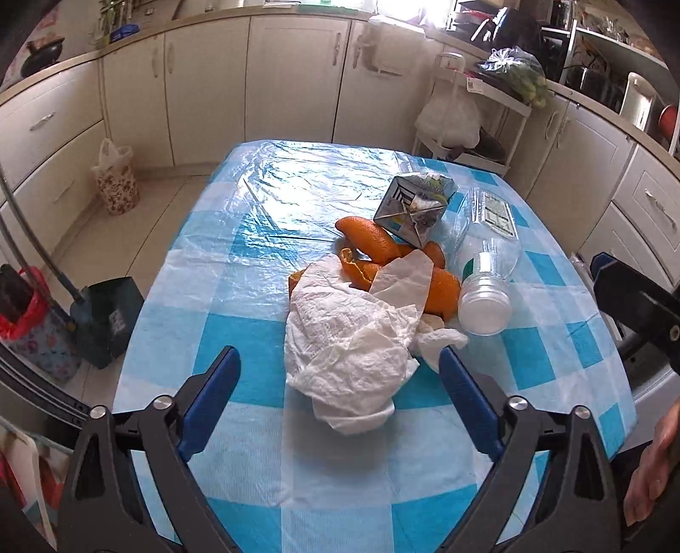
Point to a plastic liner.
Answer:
(108, 157)

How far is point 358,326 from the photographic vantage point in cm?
13.3

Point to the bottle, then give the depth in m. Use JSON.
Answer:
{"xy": [484, 263], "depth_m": 0.170}

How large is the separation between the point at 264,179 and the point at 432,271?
215 millimetres

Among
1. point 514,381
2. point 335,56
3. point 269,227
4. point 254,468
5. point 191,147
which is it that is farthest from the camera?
point 191,147

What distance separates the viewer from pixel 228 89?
0.774m

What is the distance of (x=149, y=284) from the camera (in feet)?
2.171

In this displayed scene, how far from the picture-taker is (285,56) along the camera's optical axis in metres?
0.704

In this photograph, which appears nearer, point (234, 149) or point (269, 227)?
point (269, 227)

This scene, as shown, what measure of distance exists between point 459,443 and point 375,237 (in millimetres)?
153

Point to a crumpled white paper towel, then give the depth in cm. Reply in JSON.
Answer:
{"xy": [349, 340], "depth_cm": 12.7}

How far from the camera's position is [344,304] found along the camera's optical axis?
0.142m

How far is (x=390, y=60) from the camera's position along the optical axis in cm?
65.3

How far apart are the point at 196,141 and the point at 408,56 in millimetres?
927

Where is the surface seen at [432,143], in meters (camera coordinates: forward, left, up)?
(0.819, -0.340, 0.478)

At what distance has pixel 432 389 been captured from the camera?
14.5cm

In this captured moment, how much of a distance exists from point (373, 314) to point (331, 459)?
8.2cm

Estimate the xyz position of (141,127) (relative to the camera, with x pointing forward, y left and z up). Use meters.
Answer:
(0.794, 0.898, 0.678)

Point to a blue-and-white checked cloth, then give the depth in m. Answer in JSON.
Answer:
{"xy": [237, 340], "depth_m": 0.149}

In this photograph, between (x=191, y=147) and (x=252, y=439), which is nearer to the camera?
(x=252, y=439)

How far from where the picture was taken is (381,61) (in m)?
0.656

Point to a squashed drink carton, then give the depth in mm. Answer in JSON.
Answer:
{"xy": [413, 207], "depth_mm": 179}
